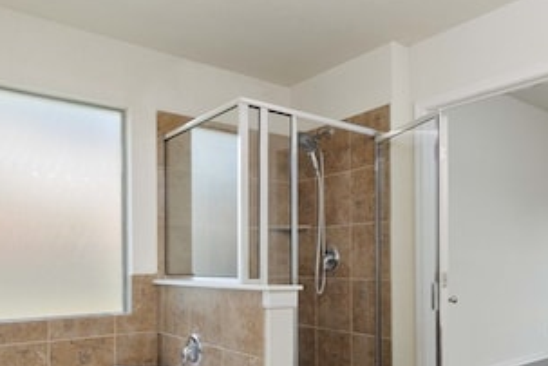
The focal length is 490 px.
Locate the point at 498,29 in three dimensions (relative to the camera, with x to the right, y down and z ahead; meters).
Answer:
(1.13, -0.74, 2.53)

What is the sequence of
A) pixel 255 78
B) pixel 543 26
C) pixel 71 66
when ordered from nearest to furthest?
1. pixel 543 26
2. pixel 71 66
3. pixel 255 78

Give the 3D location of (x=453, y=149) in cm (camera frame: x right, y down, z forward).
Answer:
(167, -28, 455)

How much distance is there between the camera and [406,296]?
2.73 m

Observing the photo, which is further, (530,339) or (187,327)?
(530,339)

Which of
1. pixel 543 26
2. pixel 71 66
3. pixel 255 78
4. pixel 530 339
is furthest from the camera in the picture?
pixel 530 339

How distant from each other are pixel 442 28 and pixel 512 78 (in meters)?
0.54

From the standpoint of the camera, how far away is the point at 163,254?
2.93 meters

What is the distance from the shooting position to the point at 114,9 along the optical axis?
266 centimetres

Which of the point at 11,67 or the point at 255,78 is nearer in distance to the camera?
the point at 11,67

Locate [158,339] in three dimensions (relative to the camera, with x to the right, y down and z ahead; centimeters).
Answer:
(-68, 93, 281)

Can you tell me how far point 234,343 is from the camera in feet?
7.02

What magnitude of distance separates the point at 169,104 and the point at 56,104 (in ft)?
2.02

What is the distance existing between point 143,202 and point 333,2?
1.49 m

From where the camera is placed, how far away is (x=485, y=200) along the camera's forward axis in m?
4.71

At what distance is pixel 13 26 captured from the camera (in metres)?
2.69

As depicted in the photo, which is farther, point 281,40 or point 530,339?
point 530,339

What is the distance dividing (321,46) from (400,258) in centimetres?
132

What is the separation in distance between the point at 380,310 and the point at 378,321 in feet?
0.22

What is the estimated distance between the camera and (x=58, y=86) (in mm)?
2764

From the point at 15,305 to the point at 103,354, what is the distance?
511 millimetres

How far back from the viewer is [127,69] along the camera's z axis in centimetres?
300

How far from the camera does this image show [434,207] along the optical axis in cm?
255
